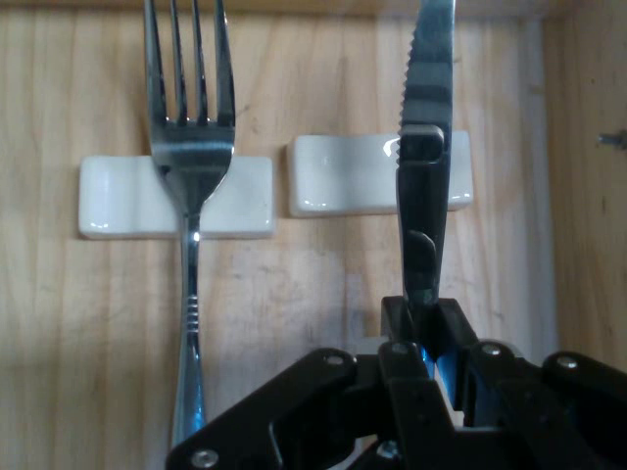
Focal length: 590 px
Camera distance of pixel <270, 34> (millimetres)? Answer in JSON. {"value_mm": 257}
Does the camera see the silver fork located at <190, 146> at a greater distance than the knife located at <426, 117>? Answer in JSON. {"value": true}
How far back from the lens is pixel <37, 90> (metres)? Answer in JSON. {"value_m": 0.247}
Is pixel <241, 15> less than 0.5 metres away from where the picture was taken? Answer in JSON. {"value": true}
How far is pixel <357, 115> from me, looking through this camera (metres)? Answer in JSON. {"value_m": 0.256}
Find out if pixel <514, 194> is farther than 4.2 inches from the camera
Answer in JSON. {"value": true}
